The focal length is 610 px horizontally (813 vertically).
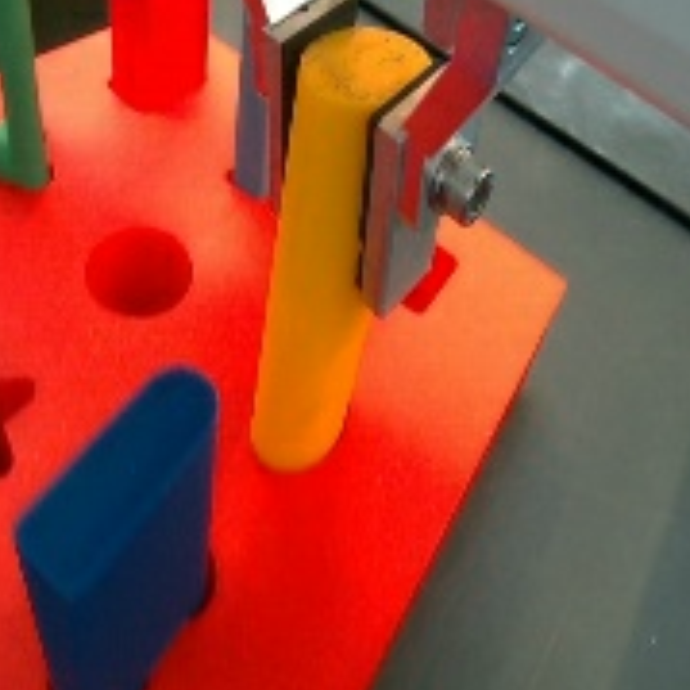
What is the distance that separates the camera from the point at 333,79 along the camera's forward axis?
120 mm

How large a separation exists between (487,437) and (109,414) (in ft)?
0.374

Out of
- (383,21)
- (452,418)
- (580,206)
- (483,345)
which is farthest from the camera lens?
(383,21)

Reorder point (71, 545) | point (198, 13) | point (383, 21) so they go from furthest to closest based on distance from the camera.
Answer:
point (383, 21) > point (198, 13) > point (71, 545)

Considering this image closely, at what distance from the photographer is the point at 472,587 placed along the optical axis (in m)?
0.219

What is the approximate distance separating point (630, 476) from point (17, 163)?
262 millimetres

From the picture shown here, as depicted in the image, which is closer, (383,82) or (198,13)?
(383,82)

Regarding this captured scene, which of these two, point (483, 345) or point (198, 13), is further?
point (198, 13)

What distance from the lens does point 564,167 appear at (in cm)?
40.7

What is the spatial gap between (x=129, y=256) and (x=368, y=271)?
121 millimetres

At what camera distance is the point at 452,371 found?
0.205 meters

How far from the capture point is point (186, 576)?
0.126m

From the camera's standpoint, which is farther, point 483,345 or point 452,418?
point 483,345

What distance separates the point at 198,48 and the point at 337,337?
0.165 m

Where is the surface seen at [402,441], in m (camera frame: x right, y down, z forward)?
(0.017, 0.022, 0.184)

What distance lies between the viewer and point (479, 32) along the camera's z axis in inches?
3.71

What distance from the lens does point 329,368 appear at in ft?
0.508

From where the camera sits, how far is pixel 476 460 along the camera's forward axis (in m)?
0.186

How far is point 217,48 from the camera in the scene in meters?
0.299

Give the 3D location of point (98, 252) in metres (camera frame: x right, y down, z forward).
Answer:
(-0.086, -0.024, 0.205)

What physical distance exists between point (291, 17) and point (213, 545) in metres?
0.096

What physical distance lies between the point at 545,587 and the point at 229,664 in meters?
0.135

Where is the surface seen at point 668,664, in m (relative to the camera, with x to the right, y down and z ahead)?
(0.115, 0.085, 0.219)
